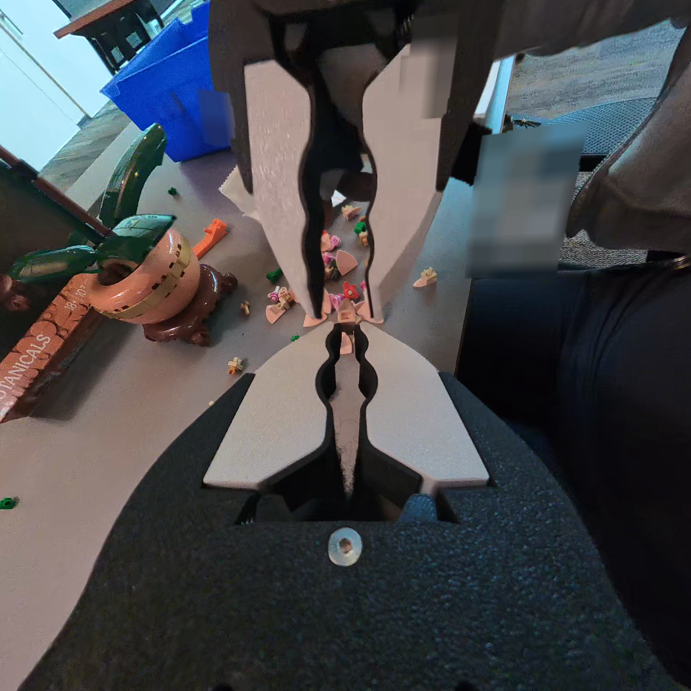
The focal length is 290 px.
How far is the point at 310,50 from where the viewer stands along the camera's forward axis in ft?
0.34

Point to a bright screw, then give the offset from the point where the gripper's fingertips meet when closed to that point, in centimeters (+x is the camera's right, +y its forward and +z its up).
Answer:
(344,546), offset (0.0, -9.2, -4.5)

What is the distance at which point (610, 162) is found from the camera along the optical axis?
0.23 metres

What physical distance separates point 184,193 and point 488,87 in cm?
37.8

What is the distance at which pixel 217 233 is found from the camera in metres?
0.31

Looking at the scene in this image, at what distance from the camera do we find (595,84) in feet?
3.97

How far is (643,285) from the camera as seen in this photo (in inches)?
9.65

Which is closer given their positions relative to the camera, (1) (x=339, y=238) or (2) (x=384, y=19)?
(2) (x=384, y=19)

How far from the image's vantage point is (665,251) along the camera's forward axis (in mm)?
258

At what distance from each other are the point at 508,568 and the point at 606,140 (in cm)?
40.5

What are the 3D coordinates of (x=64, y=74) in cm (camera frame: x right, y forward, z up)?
(-330.9, 342.0, 319.5)

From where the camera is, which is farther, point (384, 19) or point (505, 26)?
point (505, 26)

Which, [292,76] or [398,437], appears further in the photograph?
[292,76]

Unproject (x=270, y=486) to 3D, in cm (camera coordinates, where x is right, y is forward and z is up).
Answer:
(-1.7, 6.4, -3.1)

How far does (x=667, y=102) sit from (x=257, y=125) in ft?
0.83

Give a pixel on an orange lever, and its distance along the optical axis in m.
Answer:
(211, 235), 0.311 m

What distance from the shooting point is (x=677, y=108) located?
6.76 inches

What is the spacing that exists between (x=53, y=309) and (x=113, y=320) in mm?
57

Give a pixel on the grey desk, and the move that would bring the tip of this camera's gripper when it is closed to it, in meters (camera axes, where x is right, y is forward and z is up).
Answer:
(112,430), offset (-0.193, 0.096, -0.079)

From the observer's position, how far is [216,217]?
0.34 m
